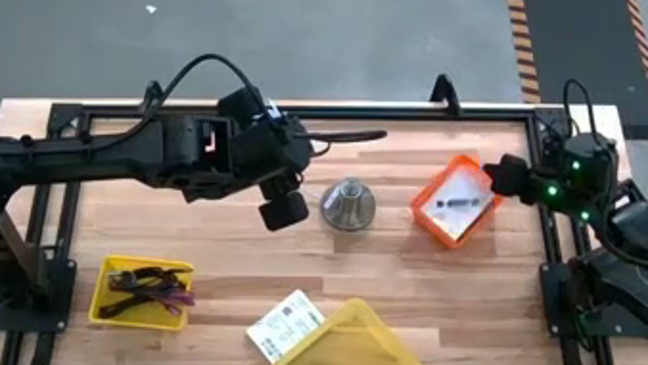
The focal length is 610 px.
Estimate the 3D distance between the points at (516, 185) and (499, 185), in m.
0.031
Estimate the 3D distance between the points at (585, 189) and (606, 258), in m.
0.133
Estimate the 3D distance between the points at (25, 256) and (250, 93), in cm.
41.0
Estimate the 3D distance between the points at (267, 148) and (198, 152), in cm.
7.3
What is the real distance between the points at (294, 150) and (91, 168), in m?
0.215
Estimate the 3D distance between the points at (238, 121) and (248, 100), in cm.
3.1
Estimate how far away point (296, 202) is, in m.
0.791
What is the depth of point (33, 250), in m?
0.909
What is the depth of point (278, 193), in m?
0.808
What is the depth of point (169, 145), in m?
0.640
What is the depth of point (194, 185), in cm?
65.7
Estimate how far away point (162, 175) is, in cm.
64.6
